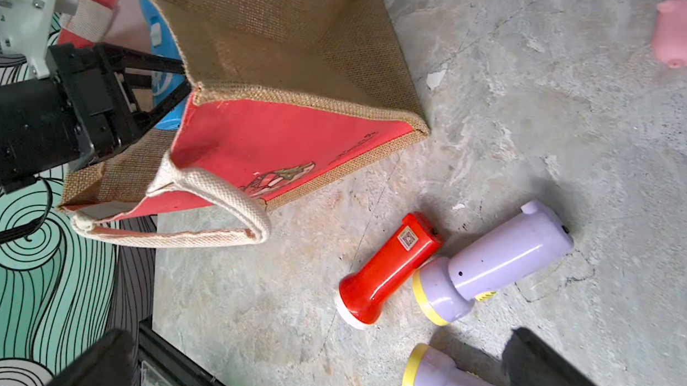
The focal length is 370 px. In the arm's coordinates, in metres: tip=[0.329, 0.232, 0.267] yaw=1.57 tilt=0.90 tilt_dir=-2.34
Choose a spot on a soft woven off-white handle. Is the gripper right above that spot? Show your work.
Soft woven off-white handle: pixel (198, 181)
Where the gripper would land: (529, 245)
Gap right in the image ≈ -0.142 m
Gap up in the image ≈ 0.041 m
Image right, in the arm's axes = (cos(yaw), sin(yaw)) = (cos(1.57), sin(1.57)) = (0.001, 1.000)
Image up, in the arm's axes = (-sin(yaw), cos(yaw)) = (-1.000, 0.001)
Move = gap right × image right + gap up × image up = -0.142 × (0.001, 1.000) + 0.041 × (-1.000, 0.001) = (-0.041, -0.142) m
New position = tip + move = (0.329, 0.232) + (-0.041, -0.142) = (0.288, 0.090) m
Distance to move = √((-0.041)² + (-0.142)²) = 0.148 m
Lined up (within 0.02 m)? 0.148 ≥ 0.02, so no
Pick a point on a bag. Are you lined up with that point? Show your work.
Bag: pixel (301, 105)
Where the gripper would land: (529, 245)
Gap right in the image ≈ -0.106 m
Gap up in the image ≈ 0.089 m
Image right, in the arm's axes = (cos(yaw), sin(yaw)) = (cos(1.57), sin(1.57)) = (0.001, 1.000)
Image up, in the arm's axes = (-sin(yaw), cos(yaw)) = (-1.000, 0.001)
Move = gap right × image right + gap up × image up = -0.106 × (0.001, 1.000) + 0.089 × (-1.000, 0.001) = (-0.089, -0.106) m
New position = tip + move = (0.329, 0.232) + (-0.089, -0.106) = (0.240, 0.126) m
Distance to move = √((-0.089)² + (-0.106)²) = 0.138 m
Lined up (within 0.02 m)? 0.138 ≥ 0.02, so no
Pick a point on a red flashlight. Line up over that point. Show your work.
Red flashlight: pixel (364, 290)
Where the gripper would land: (529, 245)
Gap right in the image ≈ -0.139 m
Gap up in the image ≈ -0.053 m
Image right, in the arm's axes = (cos(yaw), sin(yaw)) = (cos(1.57), sin(1.57)) = (0.001, 1.000)
Image up, in the arm's axes = (-sin(yaw), cos(yaw)) = (-1.000, 0.001)
Move = gap right × image right + gap up × image up = -0.139 × (0.001, 1.000) + (-0.053) × (-1.000, 0.001) = (0.053, -0.139) m
New position = tip + move = (0.329, 0.232) + (0.053, -0.139) = (0.382, 0.093) m
Distance to move = √(0.053² + (-0.139)²) = 0.149 m
Lined up before the move (within 0.02 m)? 0.149 ≥ 0.02, so no
